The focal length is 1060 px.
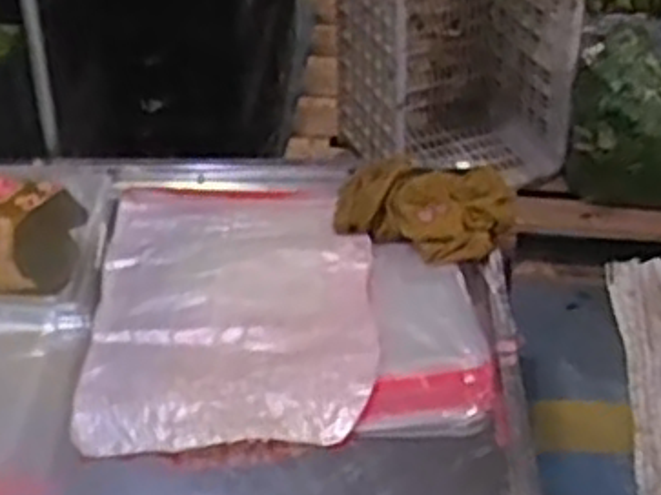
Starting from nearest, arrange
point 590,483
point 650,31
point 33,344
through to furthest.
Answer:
point 33,344, point 590,483, point 650,31

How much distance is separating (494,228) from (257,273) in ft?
0.835

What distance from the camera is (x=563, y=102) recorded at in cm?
209.0

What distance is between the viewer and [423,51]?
2.278 m

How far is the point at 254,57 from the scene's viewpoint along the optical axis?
6.780 feet

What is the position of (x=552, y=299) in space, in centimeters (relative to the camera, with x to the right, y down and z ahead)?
(44.5, 10.4, 211.1)

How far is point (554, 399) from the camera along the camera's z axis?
1999 millimetres

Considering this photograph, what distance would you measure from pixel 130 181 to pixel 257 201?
0.535 ft

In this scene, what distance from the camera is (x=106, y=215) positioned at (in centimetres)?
121.2

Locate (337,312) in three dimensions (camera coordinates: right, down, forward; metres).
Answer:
(0.007, 0.064, 1.051)

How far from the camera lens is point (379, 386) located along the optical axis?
1.002 metres

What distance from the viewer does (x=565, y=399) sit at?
1969mm

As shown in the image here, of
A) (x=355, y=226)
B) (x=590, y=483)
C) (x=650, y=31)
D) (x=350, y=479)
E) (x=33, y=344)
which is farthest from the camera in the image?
(x=650, y=31)

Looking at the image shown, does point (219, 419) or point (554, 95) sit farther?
point (554, 95)

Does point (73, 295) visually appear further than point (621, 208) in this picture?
No

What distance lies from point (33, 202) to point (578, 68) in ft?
4.227

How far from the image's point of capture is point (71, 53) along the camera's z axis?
4.884 feet

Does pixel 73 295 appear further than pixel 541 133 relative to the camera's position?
No

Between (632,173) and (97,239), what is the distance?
1220 mm

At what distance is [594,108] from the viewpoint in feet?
6.640

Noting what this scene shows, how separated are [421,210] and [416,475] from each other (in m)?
0.310

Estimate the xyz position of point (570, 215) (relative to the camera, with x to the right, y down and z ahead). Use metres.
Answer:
(0.500, -0.066, 2.193)

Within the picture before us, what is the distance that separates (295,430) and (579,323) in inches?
47.61
